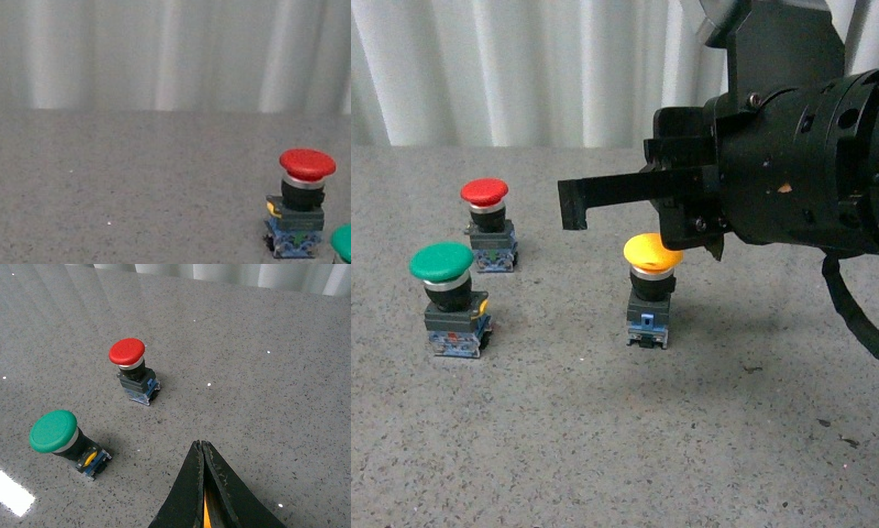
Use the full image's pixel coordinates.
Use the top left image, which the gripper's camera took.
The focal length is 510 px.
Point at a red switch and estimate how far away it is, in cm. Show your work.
Location: (307, 163)
Opposite edges: (281, 165), (336, 165)
Size in the image = 336 - 281 = 55 px
Real size ≈ 3.7 cm
Distance from the camera = focal length · real size / size in the image = 510 · 3.7 / 55 = 34.3 cm
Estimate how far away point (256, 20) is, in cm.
63.4
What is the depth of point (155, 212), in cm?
44.5
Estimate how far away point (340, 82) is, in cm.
67.0
